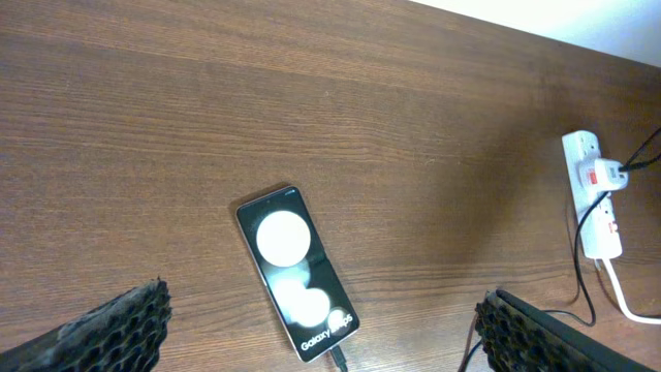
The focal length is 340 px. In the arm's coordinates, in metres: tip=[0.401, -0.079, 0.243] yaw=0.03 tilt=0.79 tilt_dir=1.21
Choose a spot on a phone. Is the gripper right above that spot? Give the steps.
Phone: pixel (315, 310)
Going straight down, the gripper lands at: (234, 283)
Gap right in the picture ~ 0.080 m
Gap up in the picture ~ -0.025 m
Picture right, in the arm's axes = (cos(yaw), sin(yaw)) = (cos(0.03), sin(0.03)) = (1.000, 0.030)
Picture up, in the arm's axes = (-sin(yaw), cos(yaw)) = (-0.030, 1.000)
Move = gap right * picture right + gap up * picture up = 0.080 * (1.000, 0.030) + (-0.025) * (-0.030, 1.000) = (0.081, -0.023) m
Goal = tip + move = (0.401, -0.079) + (0.081, -0.023) = (0.482, -0.102) m
Distance to move = sqrt(0.081**2 + (-0.023)**2) = 0.084 m
Lined up (within 0.02 m)? 0.084 >= 0.02, so no
